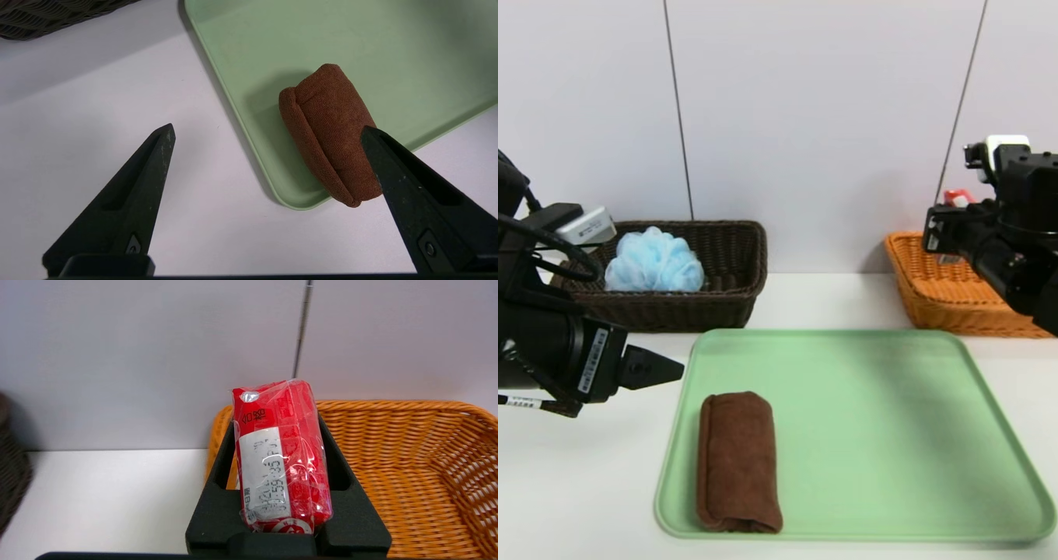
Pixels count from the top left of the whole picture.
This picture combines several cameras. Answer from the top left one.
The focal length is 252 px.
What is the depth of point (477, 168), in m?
0.304
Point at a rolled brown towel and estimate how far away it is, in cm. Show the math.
Position in the image: (330, 132)
Endpoints: (305, 78), (370, 199)
Size in pixels = sqrt((370 - 305)**2 + (199 - 78)**2) = 137 px
Physical size ~ 12.0 cm
Distance from the camera = focal length * physical size / size in pixels = 252 * 12.0 / 137 = 22.1 cm
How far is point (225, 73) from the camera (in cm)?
26.9
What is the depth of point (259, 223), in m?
0.264
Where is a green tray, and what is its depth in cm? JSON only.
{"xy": [311, 38], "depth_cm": 28.6}
